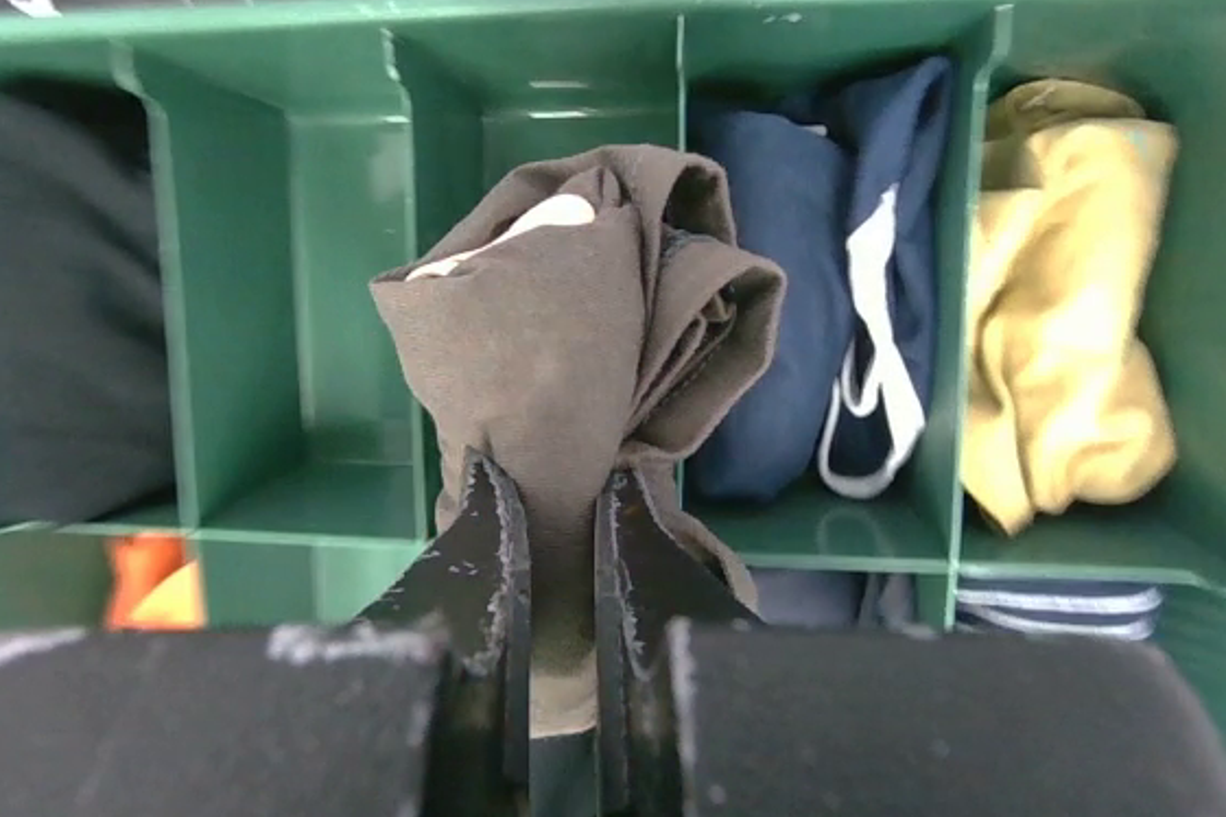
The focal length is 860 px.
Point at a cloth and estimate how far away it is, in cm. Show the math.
Position in the image: (1067, 424)
Edges: (1068, 81), (1068, 503)
Span in the image = 503 - 81 = 422 px
Physical span ~ 9.9 cm
Distance = focal length * physical span / span in the image = 860 * 9.9 / 422 = 20.2 cm
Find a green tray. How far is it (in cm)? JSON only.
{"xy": [331, 129], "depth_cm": 25.1}
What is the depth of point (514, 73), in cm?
20.9
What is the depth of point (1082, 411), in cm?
19.1
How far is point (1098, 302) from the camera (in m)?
0.190
